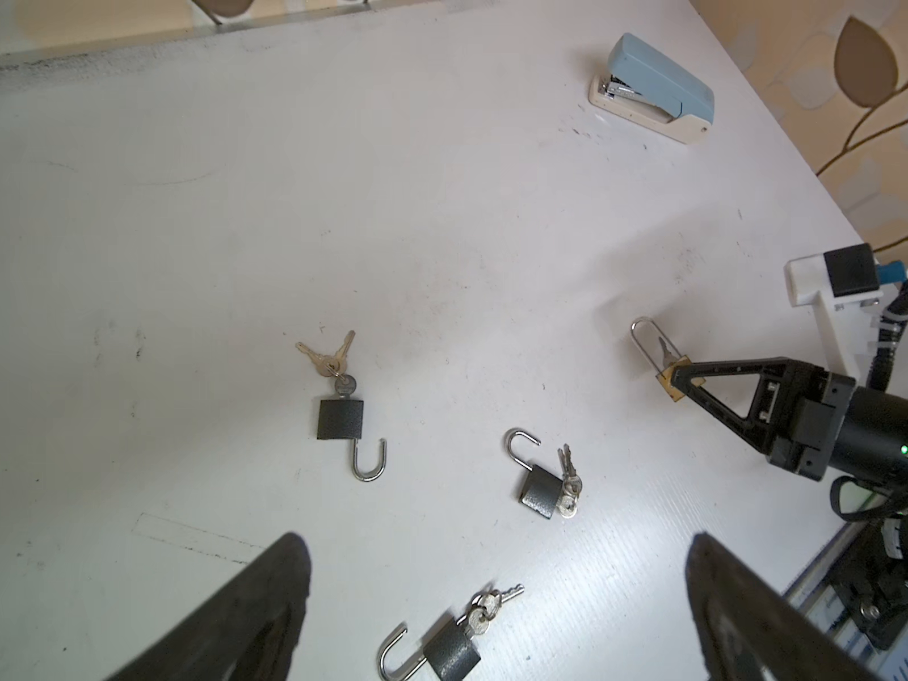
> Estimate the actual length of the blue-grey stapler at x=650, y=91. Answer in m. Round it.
0.14m
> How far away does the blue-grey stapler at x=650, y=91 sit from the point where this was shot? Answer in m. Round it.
0.44m
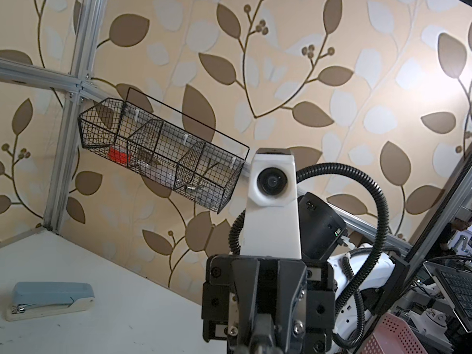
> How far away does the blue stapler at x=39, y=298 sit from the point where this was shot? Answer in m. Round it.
0.55m
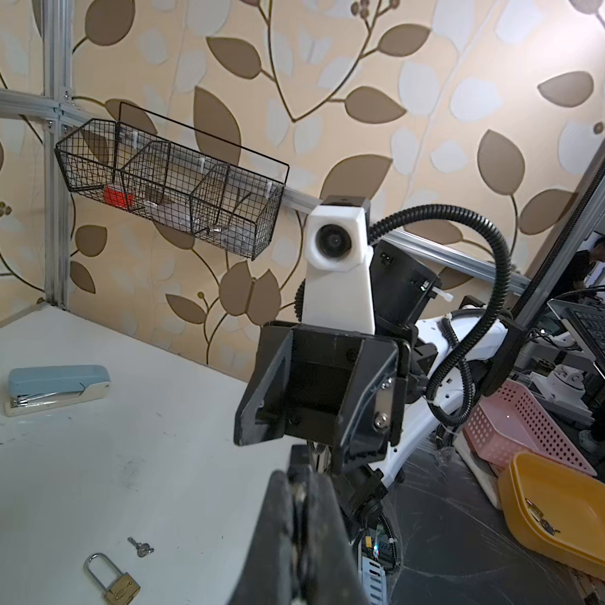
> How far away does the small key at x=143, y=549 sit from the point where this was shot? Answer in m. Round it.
0.45m
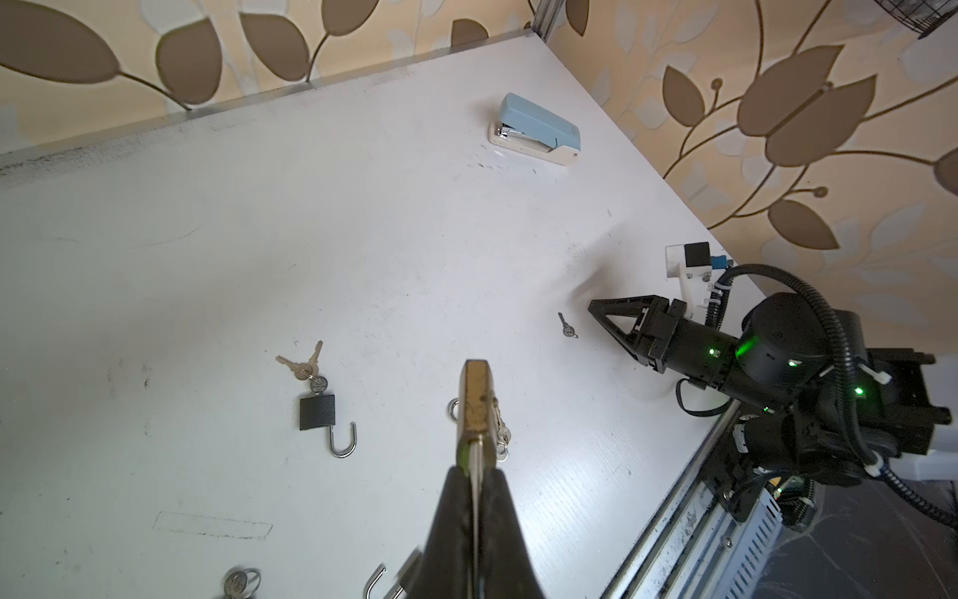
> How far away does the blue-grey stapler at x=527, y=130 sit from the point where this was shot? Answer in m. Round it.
0.52m
